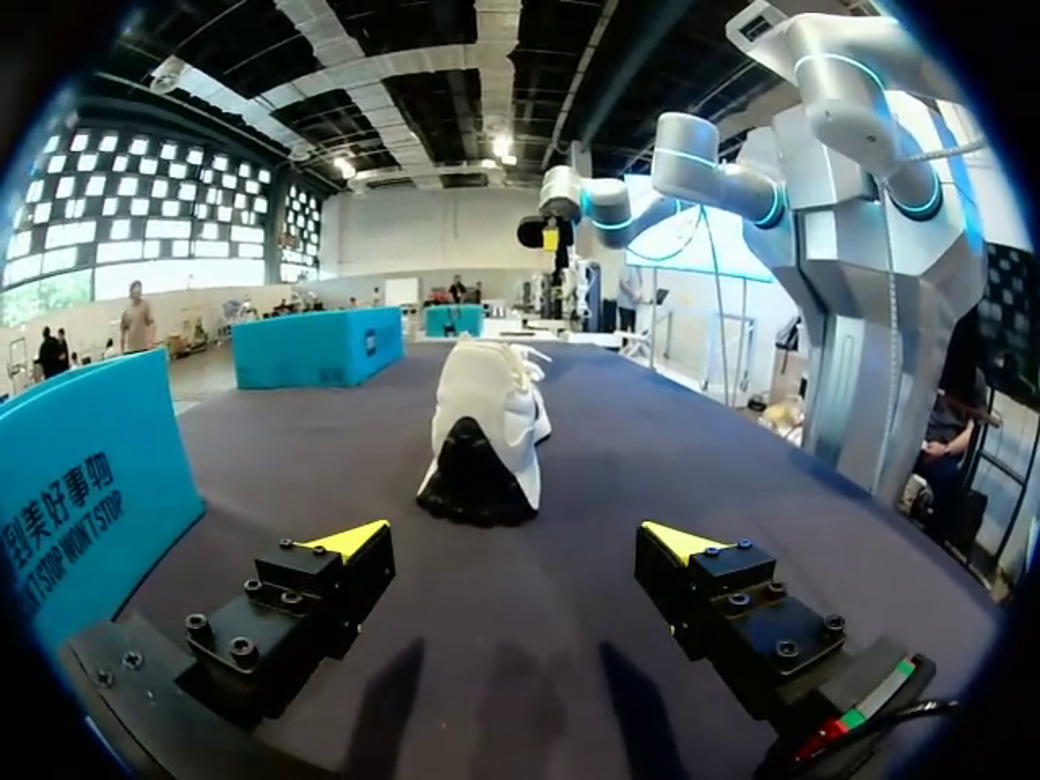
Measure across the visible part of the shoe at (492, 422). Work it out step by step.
Physical size: about 12.5 cm
Edge pixels: (473, 522), (508, 345)
Size in pixels = sqrt((508 - 473)^2 + (522 - 345)^2) = 180 px
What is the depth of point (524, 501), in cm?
23.4
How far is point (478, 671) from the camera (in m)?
0.116
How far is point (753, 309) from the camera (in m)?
2.866
